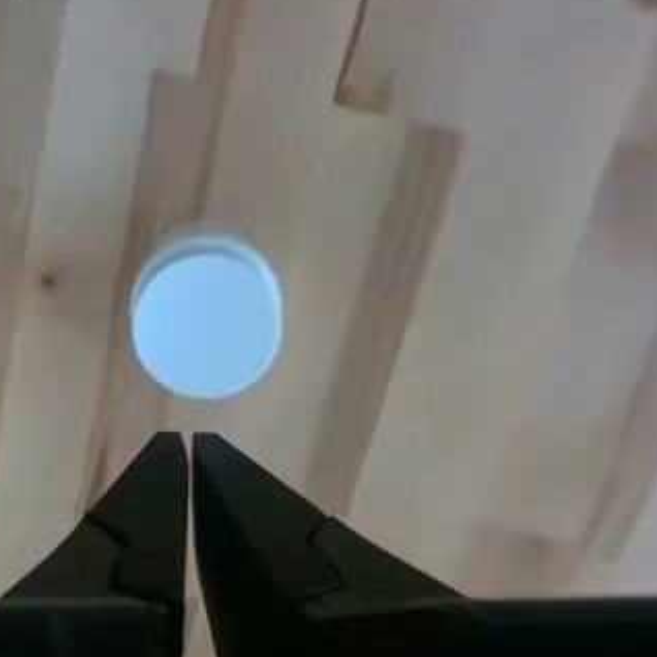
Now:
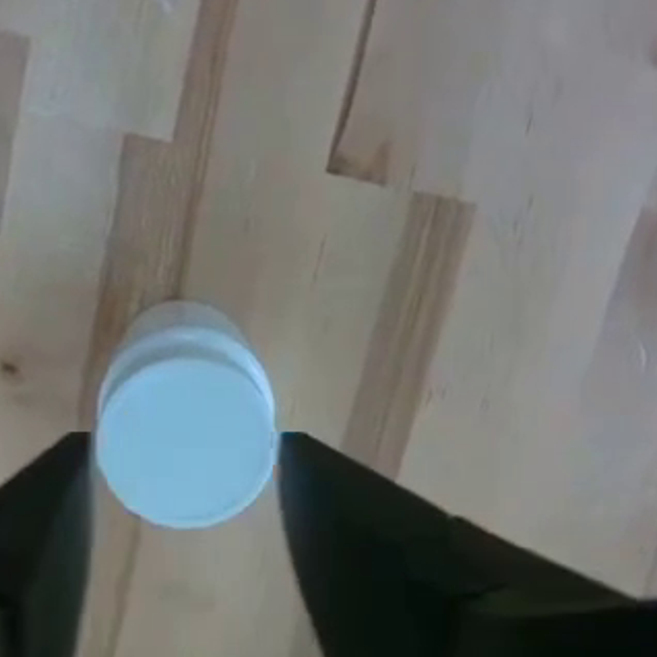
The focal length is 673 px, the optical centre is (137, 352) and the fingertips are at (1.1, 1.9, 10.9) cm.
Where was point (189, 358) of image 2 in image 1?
[208, 255]
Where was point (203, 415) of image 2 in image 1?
[224, 300]
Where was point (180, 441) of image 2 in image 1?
[205, 322]
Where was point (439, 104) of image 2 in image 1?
[436, 39]
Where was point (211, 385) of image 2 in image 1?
[227, 277]
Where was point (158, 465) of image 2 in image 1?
[184, 344]
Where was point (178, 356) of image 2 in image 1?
[200, 253]
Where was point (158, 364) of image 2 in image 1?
[182, 260]
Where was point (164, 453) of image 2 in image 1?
[191, 333]
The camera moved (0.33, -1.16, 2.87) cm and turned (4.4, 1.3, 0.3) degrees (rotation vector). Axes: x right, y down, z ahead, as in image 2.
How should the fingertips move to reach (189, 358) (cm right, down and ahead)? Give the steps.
Same point in image 1: (208, 255)
Lens distortion: small
Without the rotation = (208, 255) rotated by (-4.4, -1.3, -0.3) degrees = (192, 307)
Shift in y = 307 - 358 = -51 px
Pixels from centre = 307 - 352 = -45 px
Depth = (focal length * move down - pixels from centre * move ahead) / shift = (673 * (-1.16) - (-45) * 2.87) / (-51) = (-780.68 - (-129.15)) / (-51) = -651.53 / (-51) = 12.8 cm
Right of the camera = (x - centre x) * depth / focal length = (189 - 137) * 12.8 / 673 = 1.0 cm
Down from the camera = (y - centre y) * depth / focal length = (358 - 352) * 12.8 / 673 = 0.1 cm
Offset = (right, down, depth) - fingertips = (1.0, 0.1, 12.8) - (1.1, 1.9, 10.9) = (-0.1, -1.8, 1.9) cm
Between the fingers? no
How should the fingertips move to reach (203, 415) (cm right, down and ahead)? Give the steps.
Same point in image 1: (224, 300)
Lens distortion: small
Without the rotation = (224, 300) rotated by (-4.4, -1.3, -0.3) degrees = (208, 351)
Shift in y = 351 - 415 = -64 px
Pixels from centre = 351 - 352 = -1 px
Depth = (focal length * move down - pixels from centre * move ahead) / shift = (673 * (-1.16) - (-1) * 2.87) / (-64) = (-780.68 - (-2.87)) / (-64) = -777.81 / (-64) = 12.2 cm
Right of the camera = (x - centre x) * depth / focal length = (203 - 137) * 12.2 / 673 = 1.2 cm
Down from the camera = (y - centre y) * depth / focal length = (415 - 352) * 12.2 / 673 = 1.1 cm
Offset = (right, down, depth) - fingertips = (1.2, 1.1, 12.2) - (1.1, 1.9, 10.9) = (0.1, -0.8, 1.3) cm
Between the fingers? maybe
